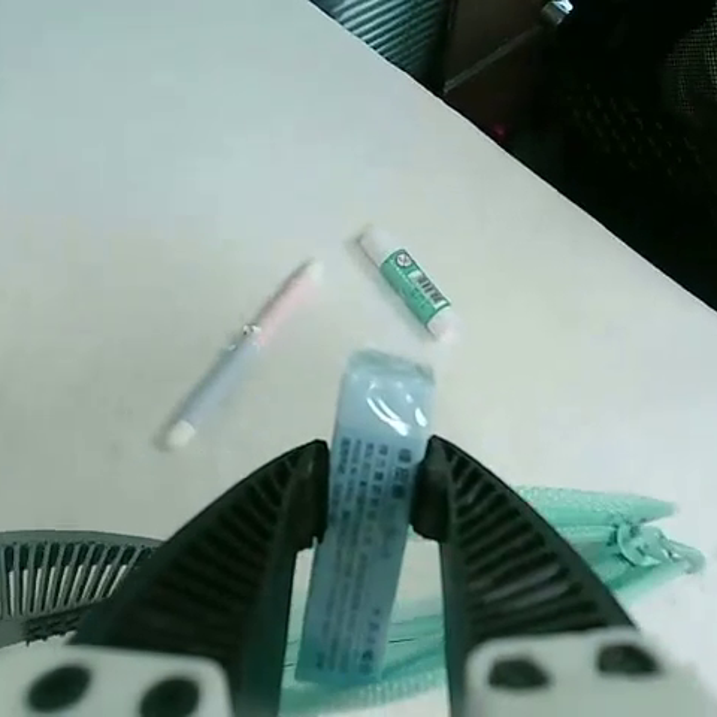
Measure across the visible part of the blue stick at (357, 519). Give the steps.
Physical size ≈ 1.7 cm
Opposite edges: (327, 515), (408, 528)
Size in the image = √((408 - 327)² + (528 - 515)²) = 82 px
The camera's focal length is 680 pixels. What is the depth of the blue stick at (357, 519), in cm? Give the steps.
Depth = focal length · physical size / size in the image = 680 · 1.7 / 82 = 14.1 cm
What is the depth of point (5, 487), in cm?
33.1
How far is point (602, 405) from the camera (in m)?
0.411
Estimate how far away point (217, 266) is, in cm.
41.2
